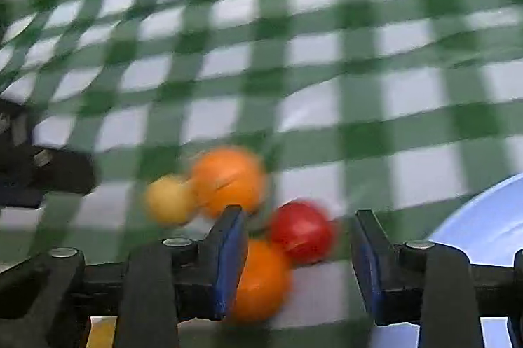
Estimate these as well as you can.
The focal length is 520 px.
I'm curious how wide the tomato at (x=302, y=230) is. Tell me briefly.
The tomato at (x=302, y=230) measures 3.1 cm across.
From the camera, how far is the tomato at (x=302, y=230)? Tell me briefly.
The tomato at (x=302, y=230) is at a depth of 23.2 cm.
